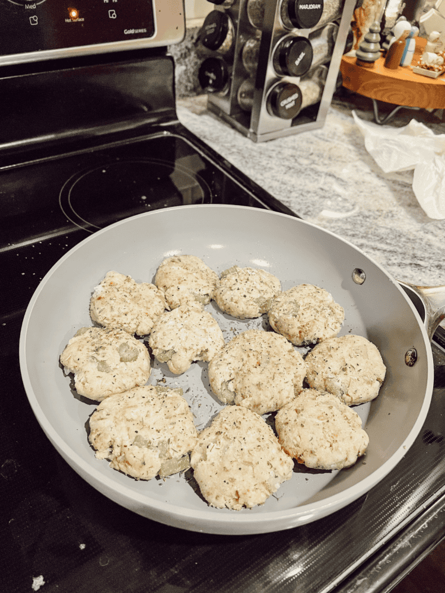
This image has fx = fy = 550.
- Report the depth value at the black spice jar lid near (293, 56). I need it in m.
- Relative to the camera, the black spice jar lid near (293, 56) sits at a depth of 0.579 m.
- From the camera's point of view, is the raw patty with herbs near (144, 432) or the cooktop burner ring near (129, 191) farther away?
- Between the cooktop burner ring near (129, 191) and the raw patty with herbs near (144, 432), the greater distance from the camera belongs to the cooktop burner ring.
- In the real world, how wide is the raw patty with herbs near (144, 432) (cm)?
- In reality, the raw patty with herbs near (144, 432) is 7.3 cm wide.
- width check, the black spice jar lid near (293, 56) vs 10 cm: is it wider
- no
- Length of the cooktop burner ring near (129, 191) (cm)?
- The physical length of the cooktop burner ring near (129, 191) comes to roughly 15.0 cm.
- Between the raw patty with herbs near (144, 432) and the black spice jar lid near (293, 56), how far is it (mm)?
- A straight line from the black spice jar lid near (293, 56) to the raw patty with herbs near (144, 432) would be 417 mm long.
